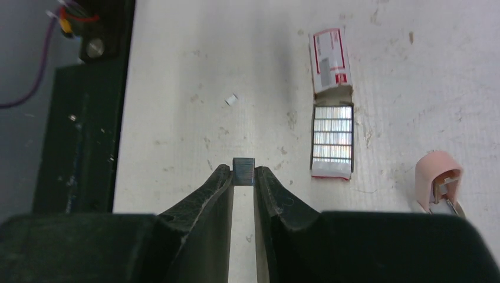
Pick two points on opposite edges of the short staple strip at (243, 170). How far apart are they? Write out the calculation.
Actual span ≈ 1.7 cm
Opposite edges: (243, 157), (243, 186)
Span in the image = 186 − 157 = 29 px
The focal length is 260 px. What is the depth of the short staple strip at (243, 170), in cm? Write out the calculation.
Distance = focal length × actual span / span in the image = 260 × 1.7 / 29 = 15.2 cm
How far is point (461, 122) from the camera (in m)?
0.222
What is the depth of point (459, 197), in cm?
21.1
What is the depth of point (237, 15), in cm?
31.9
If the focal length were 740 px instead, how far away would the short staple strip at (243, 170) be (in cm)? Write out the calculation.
Distance = focal length × actual span / span in the image = 740 × 1.7 / 29 = 43.4 cm
